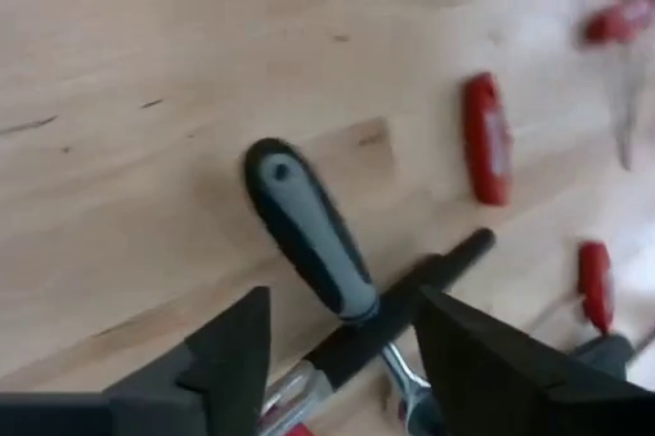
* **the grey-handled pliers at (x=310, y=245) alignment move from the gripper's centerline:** 1.0 centimeters left and 0.2 centimeters up
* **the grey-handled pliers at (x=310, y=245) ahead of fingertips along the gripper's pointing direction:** 4.0 centimeters
